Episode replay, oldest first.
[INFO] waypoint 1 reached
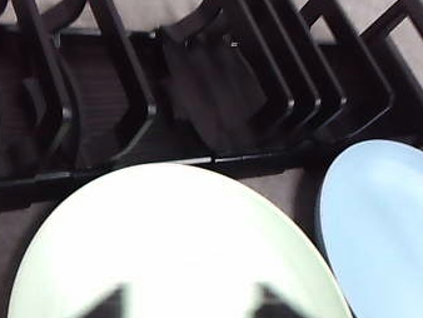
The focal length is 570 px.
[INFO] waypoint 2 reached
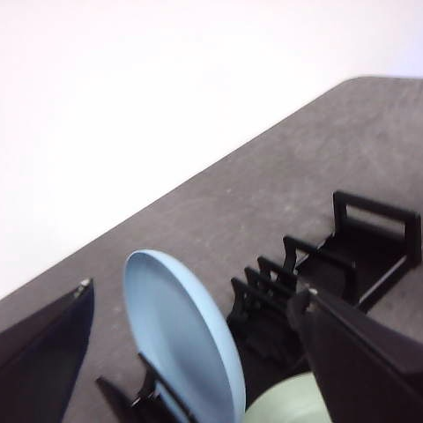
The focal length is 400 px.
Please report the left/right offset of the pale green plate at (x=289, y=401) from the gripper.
right 9.6 cm

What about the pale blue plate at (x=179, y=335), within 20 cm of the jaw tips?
no

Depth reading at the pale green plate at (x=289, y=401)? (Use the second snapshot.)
approximately 41.0 cm

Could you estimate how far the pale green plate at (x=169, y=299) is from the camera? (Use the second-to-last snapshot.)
approximately 32.3 cm

